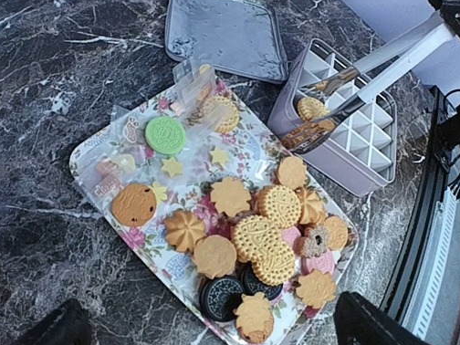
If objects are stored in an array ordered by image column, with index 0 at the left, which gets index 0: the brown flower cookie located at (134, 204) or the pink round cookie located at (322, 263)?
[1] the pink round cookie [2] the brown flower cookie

2

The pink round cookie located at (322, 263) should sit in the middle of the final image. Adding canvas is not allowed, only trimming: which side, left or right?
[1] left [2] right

1

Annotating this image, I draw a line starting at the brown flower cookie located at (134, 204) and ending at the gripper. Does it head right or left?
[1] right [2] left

1

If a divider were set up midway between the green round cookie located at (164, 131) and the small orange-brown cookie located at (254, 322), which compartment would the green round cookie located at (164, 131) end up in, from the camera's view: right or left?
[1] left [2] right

1

